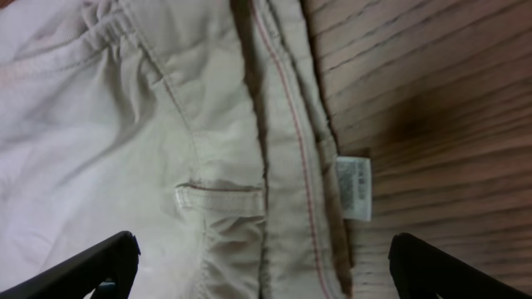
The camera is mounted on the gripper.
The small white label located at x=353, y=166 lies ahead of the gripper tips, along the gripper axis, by 2.1 inches.
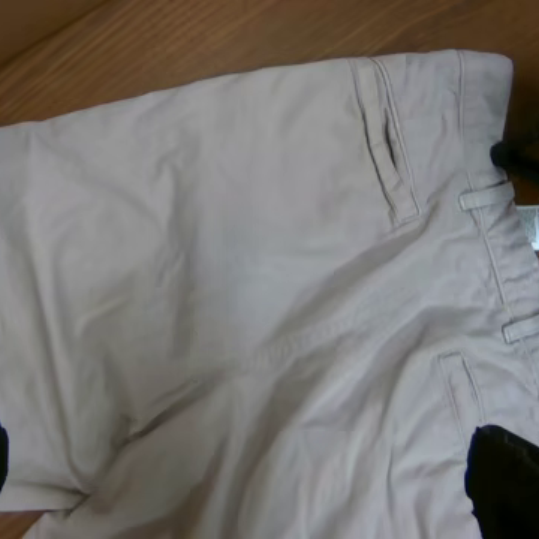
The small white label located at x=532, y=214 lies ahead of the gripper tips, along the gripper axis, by 11.8 inches.
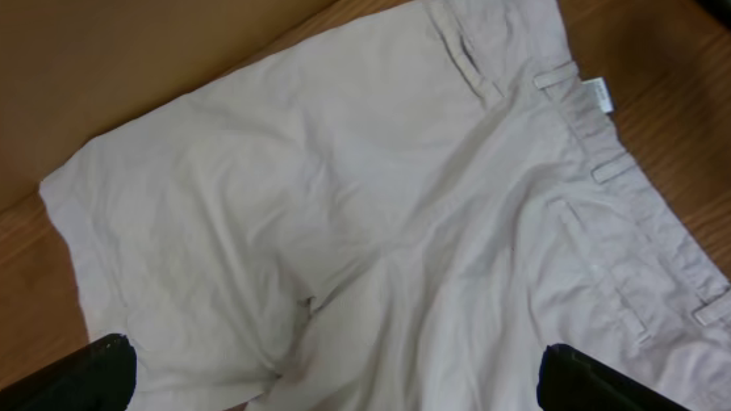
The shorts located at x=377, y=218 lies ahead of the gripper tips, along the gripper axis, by 11.5 inches.
